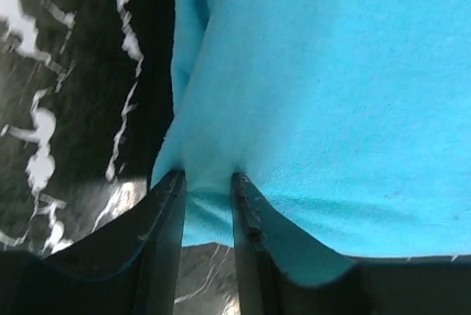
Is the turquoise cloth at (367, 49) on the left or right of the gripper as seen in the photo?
Right.
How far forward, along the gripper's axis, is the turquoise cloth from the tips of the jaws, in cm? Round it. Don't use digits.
Three centimetres.
